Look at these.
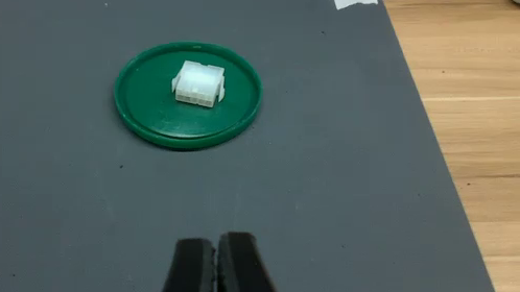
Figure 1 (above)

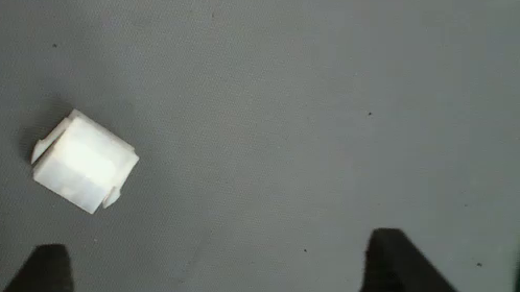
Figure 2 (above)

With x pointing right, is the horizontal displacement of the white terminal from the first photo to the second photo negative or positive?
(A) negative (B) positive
A
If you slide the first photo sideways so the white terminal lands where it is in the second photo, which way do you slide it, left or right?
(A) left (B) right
A
